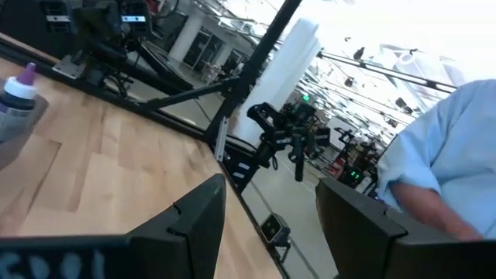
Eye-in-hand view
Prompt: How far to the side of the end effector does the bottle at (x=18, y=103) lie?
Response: 27.3 cm left or so.

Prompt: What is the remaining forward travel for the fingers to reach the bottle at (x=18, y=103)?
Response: 18.1 cm more.

